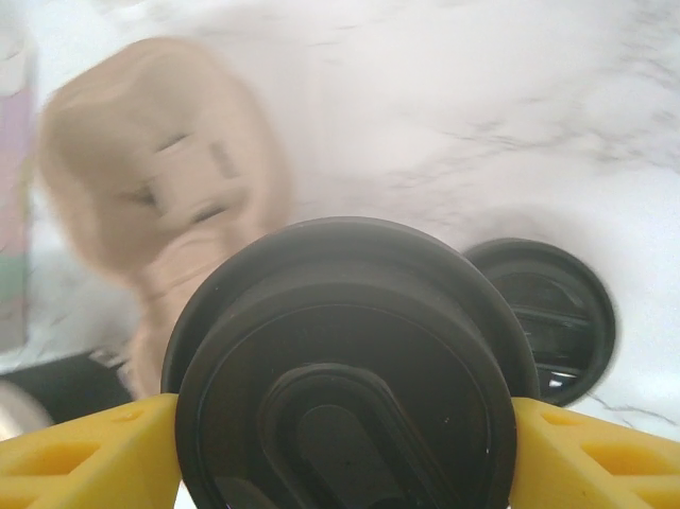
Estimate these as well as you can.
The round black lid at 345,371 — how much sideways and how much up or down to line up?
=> right by 1 mm and up by 18 mm
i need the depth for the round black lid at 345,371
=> about 81 mm
